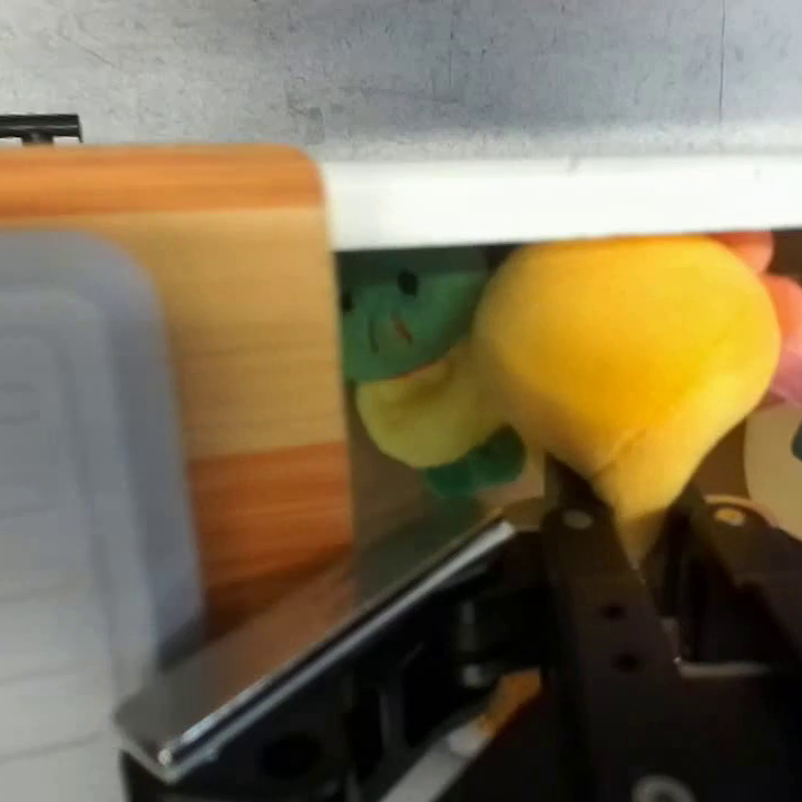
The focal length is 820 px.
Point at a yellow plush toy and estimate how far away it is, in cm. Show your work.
Position in the image: (626, 338)
Edges: (543, 448), (711, 238)
Apparent span = sqrt((711 - 543)^2 + (448 - 238)^2) = 269 px
Actual span: about 4.6 cm
Depth = focal length * actual span / apparent span = 820 * 4.6 / 269 = 14.0 cm
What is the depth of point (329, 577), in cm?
10.7
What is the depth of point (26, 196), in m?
0.087
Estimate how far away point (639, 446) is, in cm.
13.3
